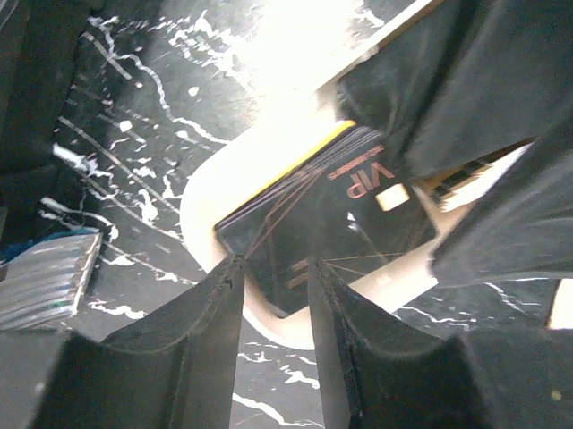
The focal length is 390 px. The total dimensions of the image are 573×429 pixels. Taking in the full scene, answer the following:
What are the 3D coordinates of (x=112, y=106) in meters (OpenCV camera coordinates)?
(-0.108, -0.067, 0.236)

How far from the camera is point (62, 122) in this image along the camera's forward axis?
24.0cm

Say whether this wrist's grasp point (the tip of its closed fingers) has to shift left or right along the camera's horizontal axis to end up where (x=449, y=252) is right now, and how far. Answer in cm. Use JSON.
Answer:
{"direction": "right", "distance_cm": 5.7}

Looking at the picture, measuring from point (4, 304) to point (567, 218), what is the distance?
0.827ft

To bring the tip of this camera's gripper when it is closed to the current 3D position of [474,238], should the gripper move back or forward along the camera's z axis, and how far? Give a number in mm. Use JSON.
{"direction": "back", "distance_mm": 33}

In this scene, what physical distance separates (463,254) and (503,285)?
0.531 feet

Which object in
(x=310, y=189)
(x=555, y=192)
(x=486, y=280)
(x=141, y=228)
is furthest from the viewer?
(x=141, y=228)

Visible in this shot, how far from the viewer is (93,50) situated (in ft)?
0.749

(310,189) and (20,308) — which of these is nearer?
(310,189)

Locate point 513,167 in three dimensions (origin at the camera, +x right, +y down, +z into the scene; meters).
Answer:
(0.060, -0.012, 0.103)

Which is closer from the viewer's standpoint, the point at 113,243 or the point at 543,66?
the point at 543,66

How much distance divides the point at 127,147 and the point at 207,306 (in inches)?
7.22

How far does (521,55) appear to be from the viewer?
0.141 metres

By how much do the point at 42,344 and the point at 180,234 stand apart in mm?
229

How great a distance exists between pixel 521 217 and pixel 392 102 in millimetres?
99

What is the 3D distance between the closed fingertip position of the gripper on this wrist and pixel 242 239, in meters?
0.034

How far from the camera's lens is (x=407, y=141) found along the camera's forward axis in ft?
0.576

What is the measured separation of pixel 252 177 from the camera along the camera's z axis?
0.581 feet

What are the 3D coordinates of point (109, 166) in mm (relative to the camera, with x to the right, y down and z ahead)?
(-114, -31, 246)

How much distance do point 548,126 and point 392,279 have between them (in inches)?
3.96

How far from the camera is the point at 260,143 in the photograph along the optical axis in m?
0.168

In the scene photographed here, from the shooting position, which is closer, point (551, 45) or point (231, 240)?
point (551, 45)

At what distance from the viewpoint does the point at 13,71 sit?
14.4 cm

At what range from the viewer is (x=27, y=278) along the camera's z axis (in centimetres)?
21.0

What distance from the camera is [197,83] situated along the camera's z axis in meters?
0.231

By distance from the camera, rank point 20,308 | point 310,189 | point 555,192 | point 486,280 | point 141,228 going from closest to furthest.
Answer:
point 555,192 → point 486,280 → point 310,189 → point 20,308 → point 141,228

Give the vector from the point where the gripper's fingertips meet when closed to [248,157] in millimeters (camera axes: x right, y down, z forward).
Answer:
(-12, -44, 20)
